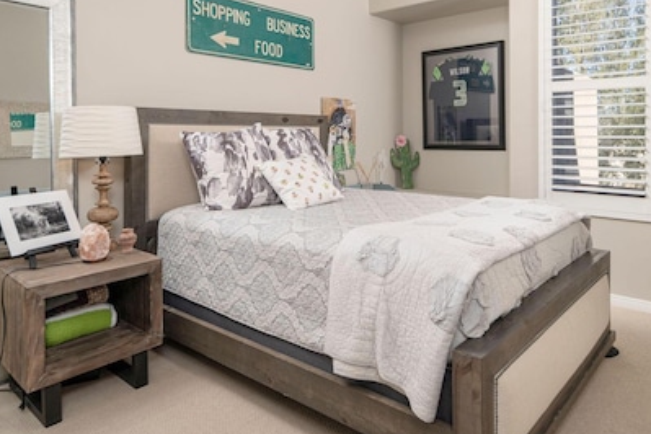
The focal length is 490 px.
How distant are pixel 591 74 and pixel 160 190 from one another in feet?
9.77

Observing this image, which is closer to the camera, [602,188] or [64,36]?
[64,36]

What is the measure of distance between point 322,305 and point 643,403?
1491 mm

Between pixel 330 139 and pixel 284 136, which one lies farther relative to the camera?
pixel 330 139

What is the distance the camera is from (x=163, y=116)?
2.97m

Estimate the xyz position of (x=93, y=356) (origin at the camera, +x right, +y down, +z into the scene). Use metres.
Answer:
(-0.99, 0.59, 2.20)

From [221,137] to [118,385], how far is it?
142 centimetres

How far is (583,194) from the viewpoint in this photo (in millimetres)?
3406

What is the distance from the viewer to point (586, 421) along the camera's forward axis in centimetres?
199

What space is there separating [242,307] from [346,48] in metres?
2.92

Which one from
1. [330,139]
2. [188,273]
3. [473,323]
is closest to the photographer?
[473,323]

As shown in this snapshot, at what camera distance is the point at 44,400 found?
81.4 inches

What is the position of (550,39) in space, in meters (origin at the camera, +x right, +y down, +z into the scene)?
(1.67, -1.31, 3.42)

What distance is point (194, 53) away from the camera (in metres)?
3.21

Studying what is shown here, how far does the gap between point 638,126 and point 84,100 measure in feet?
11.2

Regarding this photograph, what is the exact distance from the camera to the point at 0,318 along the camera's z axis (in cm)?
217

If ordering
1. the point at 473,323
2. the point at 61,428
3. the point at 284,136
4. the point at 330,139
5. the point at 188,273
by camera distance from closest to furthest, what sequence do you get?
the point at 473,323, the point at 61,428, the point at 188,273, the point at 284,136, the point at 330,139

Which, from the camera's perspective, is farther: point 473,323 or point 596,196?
point 596,196

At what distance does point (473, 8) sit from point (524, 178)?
1.75m

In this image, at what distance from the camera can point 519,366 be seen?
1593 mm

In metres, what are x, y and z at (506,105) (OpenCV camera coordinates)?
(1.63, -1.01, 4.22)

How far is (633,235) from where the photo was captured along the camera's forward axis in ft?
10.5

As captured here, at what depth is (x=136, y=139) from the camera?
257cm
